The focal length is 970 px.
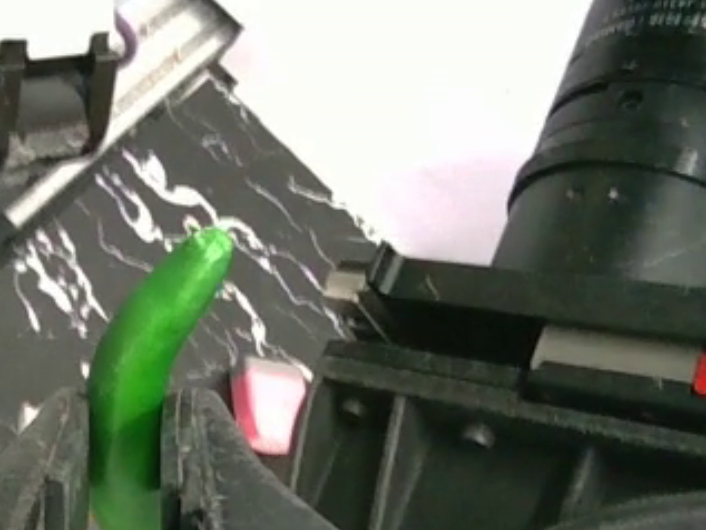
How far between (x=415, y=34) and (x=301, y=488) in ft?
1.740

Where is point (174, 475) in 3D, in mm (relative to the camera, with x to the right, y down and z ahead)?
(-20, 24, 108)

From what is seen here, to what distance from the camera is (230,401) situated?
57.1 centimetres

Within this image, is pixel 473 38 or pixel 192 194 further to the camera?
pixel 473 38

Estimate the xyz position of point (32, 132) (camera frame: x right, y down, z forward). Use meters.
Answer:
(-0.143, -0.059, 0.415)

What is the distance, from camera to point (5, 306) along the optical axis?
502mm

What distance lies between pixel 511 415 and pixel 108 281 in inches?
15.90

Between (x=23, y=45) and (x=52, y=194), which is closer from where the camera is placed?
(x=23, y=45)

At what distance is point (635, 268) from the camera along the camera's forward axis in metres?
0.202

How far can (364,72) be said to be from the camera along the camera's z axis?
28.53 inches

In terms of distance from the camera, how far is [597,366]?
18.5 centimetres

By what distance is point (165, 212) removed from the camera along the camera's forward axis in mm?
613

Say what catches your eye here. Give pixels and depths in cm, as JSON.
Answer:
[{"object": "slim green pepper", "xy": [145, 357], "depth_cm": 13.3}]

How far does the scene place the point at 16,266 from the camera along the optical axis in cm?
51.8

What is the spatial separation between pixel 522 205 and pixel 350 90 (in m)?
0.526

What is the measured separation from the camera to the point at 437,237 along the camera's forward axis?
78.2cm

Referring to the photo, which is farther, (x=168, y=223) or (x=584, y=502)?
(x=168, y=223)
